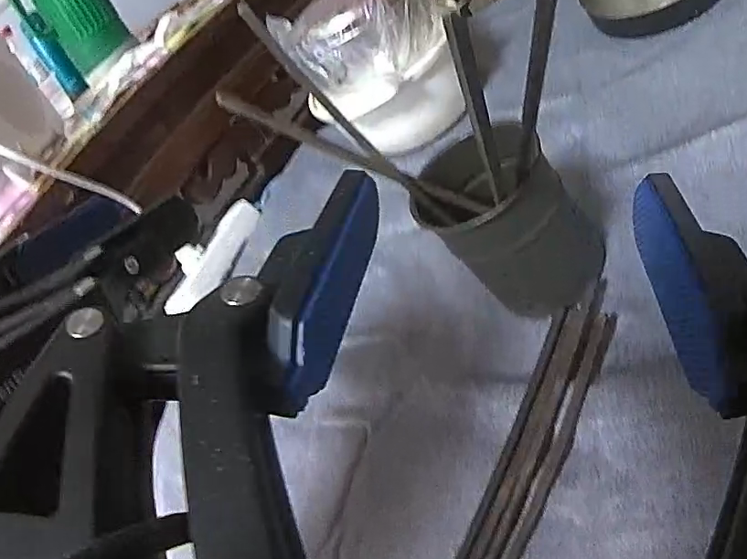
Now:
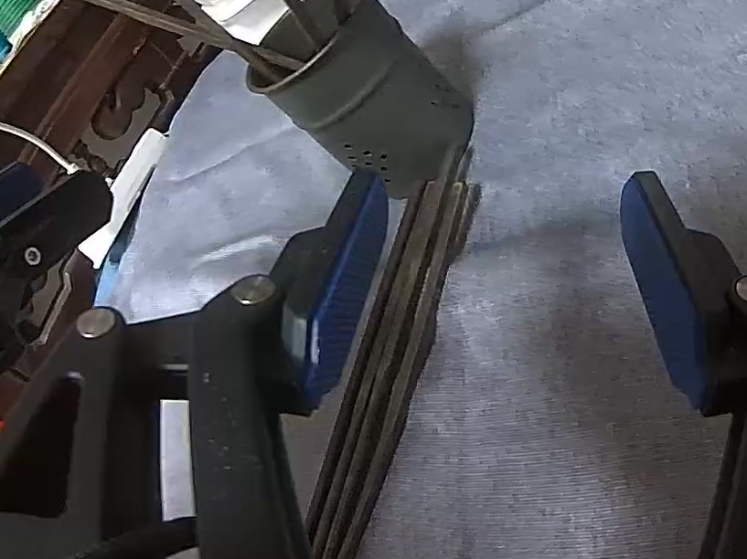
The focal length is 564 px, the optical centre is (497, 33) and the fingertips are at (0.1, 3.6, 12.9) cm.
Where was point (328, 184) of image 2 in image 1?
[456, 293]
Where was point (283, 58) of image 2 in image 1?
[443, 191]
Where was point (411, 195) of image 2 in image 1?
[554, 320]
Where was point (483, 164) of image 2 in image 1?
[617, 296]
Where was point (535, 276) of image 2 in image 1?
[668, 397]
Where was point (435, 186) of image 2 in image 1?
[577, 315]
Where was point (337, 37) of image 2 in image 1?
[517, 194]
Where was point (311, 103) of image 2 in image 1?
[482, 244]
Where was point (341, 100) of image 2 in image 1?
[508, 242]
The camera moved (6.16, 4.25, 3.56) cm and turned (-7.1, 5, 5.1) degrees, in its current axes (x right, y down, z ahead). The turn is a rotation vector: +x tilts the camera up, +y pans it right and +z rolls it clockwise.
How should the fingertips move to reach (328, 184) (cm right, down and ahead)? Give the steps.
Match in image 1: (456, 293)
Lens distortion: too large to triangulate
Estimated depth ≈ 34.2 cm
Right of the camera ≈ -10.9 cm
Down from the camera ≈ 9.7 cm
Offset = (right, down, depth) - fingertips = (-10.9, 9.7, 34.2) - (0.1, 3.6, 12.9) = (-11.0, 6.1, 21.3) cm
Between the fingers? no
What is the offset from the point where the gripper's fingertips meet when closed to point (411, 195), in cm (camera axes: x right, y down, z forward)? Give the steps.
Match in image 1: (554, 320)
Lens distortion: too large to triangulate
Estimated depth ≈ 27.3 cm
Right of the camera ≈ -4.3 cm
Down from the camera ≈ 8.2 cm
Offset = (right, down, depth) - fingertips = (-4.3, 8.2, 27.3) - (0.1, 3.6, 12.9) = (-4.4, 4.6, 14.4) cm
Between the fingers? no
